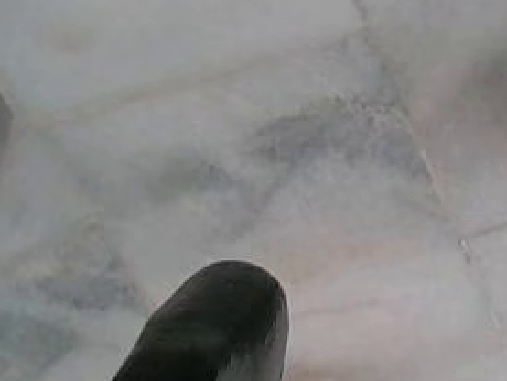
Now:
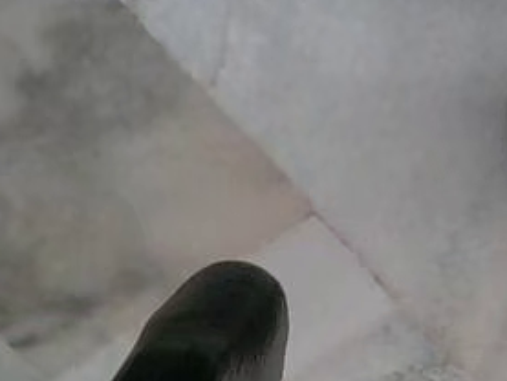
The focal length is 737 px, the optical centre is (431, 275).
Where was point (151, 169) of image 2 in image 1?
out of view
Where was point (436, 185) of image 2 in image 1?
out of view
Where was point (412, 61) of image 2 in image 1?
out of view
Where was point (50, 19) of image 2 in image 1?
out of view
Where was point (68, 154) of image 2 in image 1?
out of view
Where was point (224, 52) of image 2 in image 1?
out of view
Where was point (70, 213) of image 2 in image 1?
out of view
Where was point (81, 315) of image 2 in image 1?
out of view
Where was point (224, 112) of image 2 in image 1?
out of view
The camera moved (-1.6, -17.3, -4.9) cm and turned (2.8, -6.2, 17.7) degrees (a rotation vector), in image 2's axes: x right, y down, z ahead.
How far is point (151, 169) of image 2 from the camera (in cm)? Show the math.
Same point in image 1: out of view, so can't triangulate
Estimated depth ≈ 58.0 cm
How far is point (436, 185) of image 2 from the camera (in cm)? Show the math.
Same point in image 1: out of view, so can't triangulate
Estimated depth ≈ 58.5 cm
